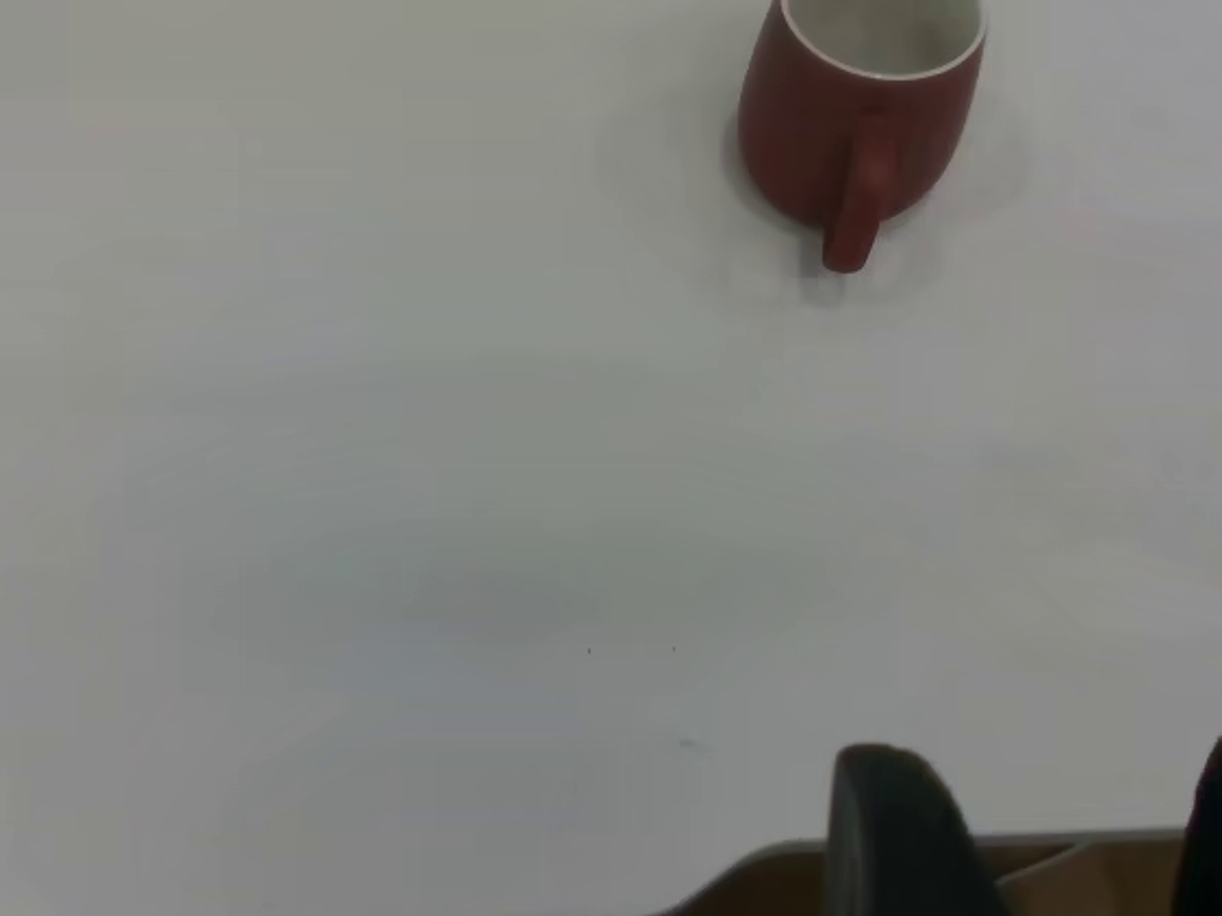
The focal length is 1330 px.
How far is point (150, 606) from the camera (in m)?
0.497
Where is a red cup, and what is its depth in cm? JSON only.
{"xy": [860, 85], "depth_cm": 50.3}
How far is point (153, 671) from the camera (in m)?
0.486
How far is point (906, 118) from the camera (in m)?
0.514
